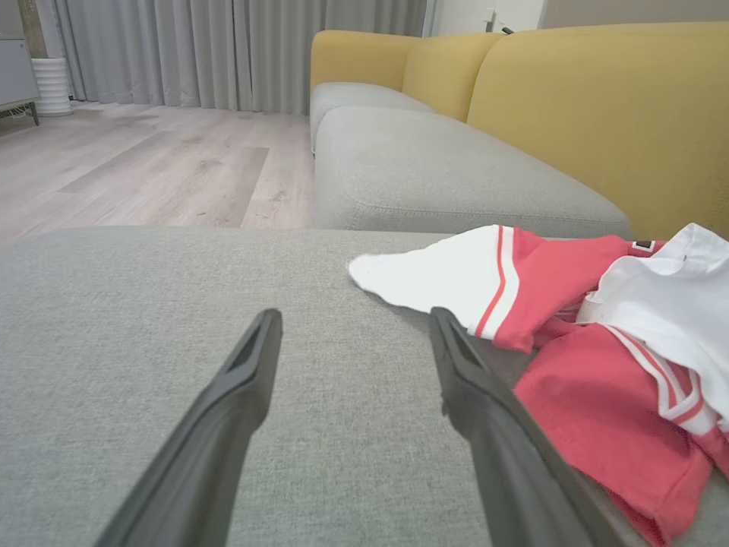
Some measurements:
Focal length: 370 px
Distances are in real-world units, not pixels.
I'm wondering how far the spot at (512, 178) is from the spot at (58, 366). about 28.0 inches
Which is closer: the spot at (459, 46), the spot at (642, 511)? the spot at (642, 511)
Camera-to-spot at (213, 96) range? about 124.9 inches
